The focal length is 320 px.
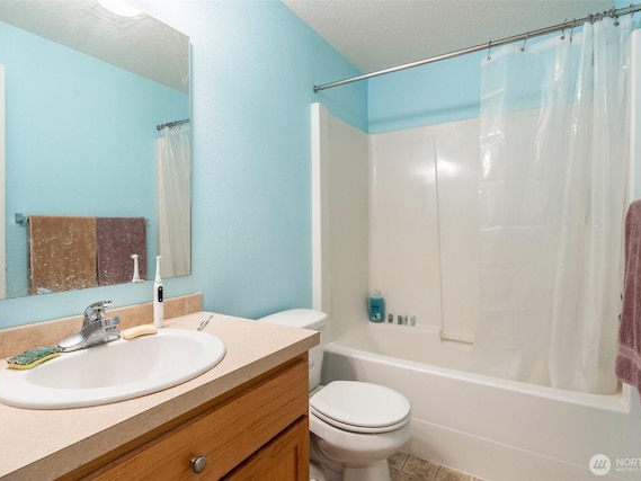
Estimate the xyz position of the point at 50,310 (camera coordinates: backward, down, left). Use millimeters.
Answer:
(-893, 188, 725)

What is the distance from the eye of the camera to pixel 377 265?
8.44 feet

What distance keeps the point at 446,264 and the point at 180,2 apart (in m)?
2.07

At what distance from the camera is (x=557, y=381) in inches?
58.5

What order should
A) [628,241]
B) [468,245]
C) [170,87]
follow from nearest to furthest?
[628,241] → [170,87] → [468,245]

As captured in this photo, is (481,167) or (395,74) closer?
(481,167)

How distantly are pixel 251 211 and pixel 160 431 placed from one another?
105 centimetres

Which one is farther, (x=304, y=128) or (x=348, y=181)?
(x=348, y=181)

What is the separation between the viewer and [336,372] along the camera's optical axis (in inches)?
70.9

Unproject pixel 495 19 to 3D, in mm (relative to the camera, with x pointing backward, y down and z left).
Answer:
(-1799, -1262, -1000)

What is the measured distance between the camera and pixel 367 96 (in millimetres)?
2592

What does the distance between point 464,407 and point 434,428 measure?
0.20 meters

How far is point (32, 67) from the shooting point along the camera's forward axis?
0.87m

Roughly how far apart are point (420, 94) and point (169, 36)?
5.88 feet

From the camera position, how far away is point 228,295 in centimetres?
140

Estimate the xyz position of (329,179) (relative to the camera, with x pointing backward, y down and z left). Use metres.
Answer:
(-2.05, -0.39, -0.06)

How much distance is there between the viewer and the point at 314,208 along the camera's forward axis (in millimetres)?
1922

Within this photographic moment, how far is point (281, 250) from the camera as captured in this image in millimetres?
1702

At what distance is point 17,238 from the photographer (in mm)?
842

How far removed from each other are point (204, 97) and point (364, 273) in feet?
5.55

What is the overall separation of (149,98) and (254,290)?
0.87 m

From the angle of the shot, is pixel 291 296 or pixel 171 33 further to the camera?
pixel 291 296

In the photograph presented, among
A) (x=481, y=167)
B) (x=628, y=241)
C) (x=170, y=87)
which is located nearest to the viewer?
(x=628, y=241)
